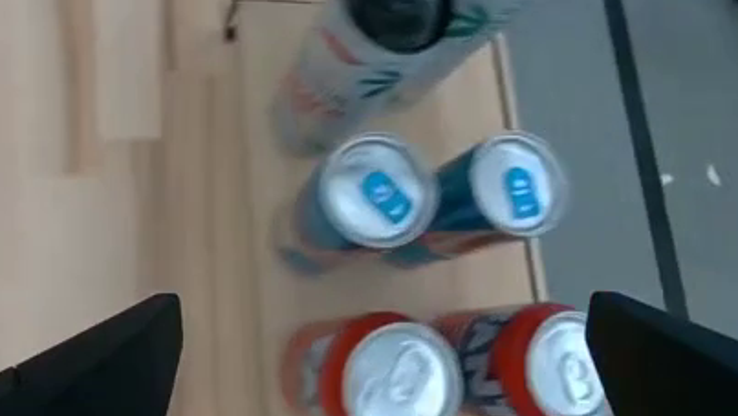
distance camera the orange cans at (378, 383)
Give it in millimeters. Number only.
257

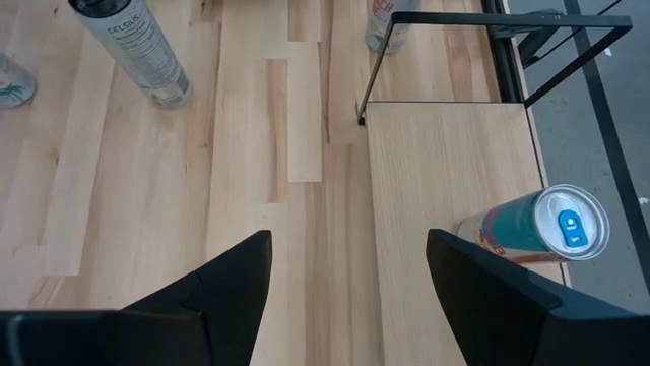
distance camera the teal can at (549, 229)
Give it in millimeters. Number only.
222

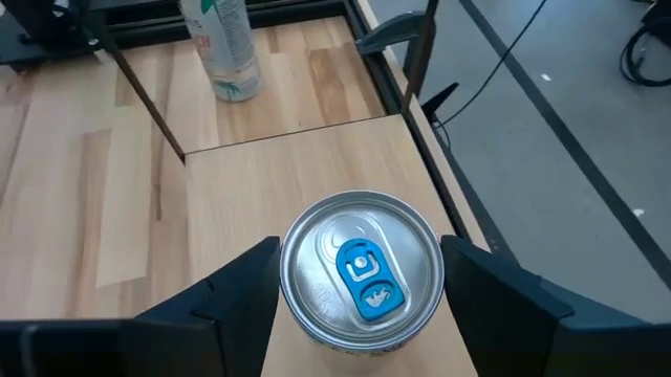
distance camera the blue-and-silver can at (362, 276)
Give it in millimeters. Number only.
106

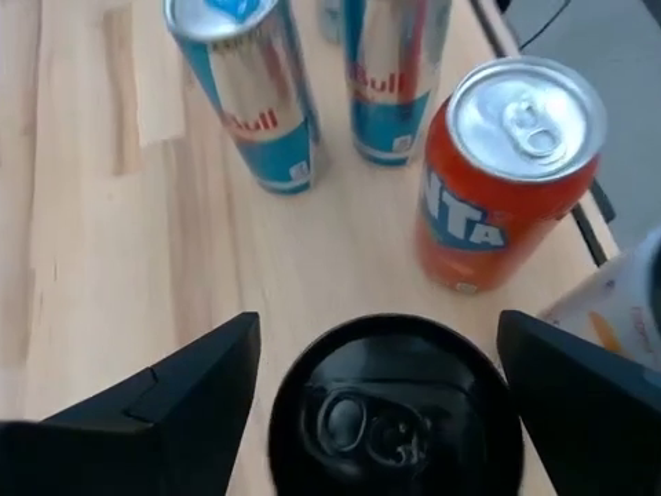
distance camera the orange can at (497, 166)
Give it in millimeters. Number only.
155

